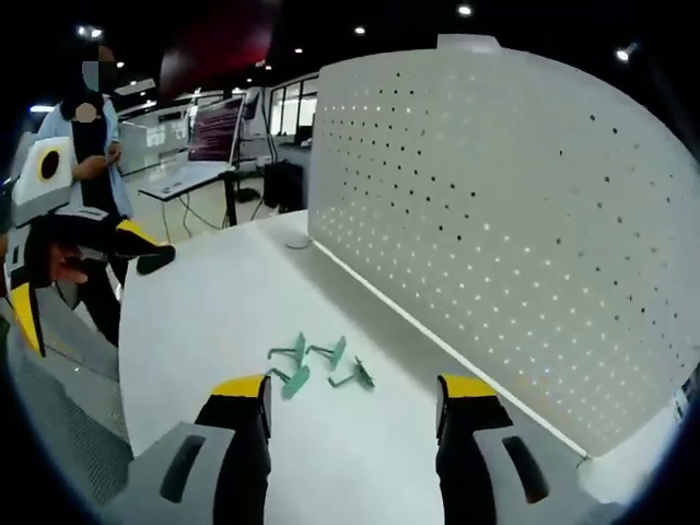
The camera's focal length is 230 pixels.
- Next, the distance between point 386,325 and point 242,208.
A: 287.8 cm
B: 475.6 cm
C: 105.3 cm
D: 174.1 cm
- A
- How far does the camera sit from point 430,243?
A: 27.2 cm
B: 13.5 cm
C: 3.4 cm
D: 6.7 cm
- A
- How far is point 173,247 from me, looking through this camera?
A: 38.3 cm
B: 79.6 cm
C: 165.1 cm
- A
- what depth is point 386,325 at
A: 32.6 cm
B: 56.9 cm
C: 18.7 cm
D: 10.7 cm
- A
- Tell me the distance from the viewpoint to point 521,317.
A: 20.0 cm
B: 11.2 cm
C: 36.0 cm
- A
